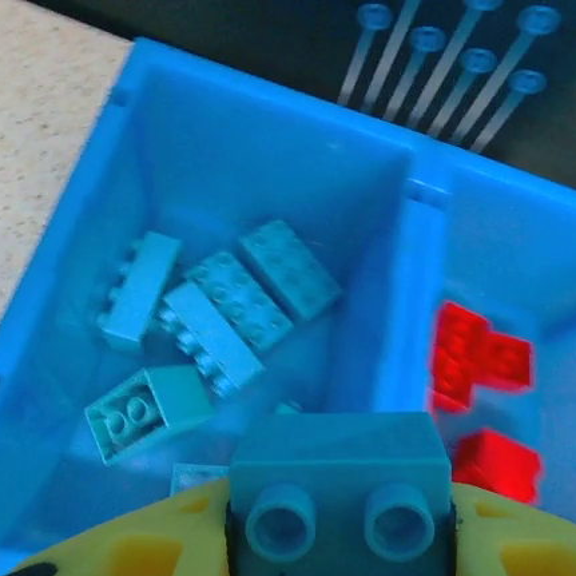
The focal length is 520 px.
Given that the shallow blue plastic bin seen at (201,153) won't move, must the red lego seen at (492,461) go left or right to reach it? -> Left.
Which direction, right or left, would a robot push the red lego seen at (492,461) to get it to the blue brick seen at (297,279)? -> Left.
In terms of width, is the blue brick seen at (297,279) larger than 20mm? -> Yes.
To place the red lego seen at (492,461) at the shallow blue plastic bin seen at (201,153), would a person move it down or up in the picture? -> Up.
